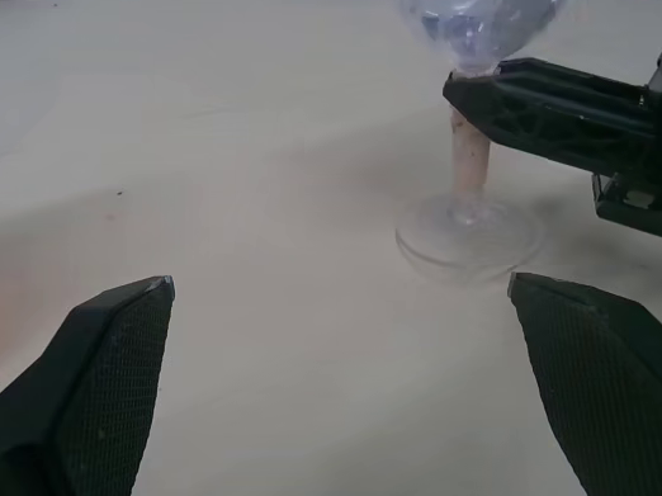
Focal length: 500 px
Straight-line distance, the surface at (629, 136) to the surface at (97, 221): 8.7 inches.
The surface at (414, 302) is at a depth of 8.4 inches.
The surface at (344, 263) lies at a distance from the surface at (553, 258) of about 3.9 inches.
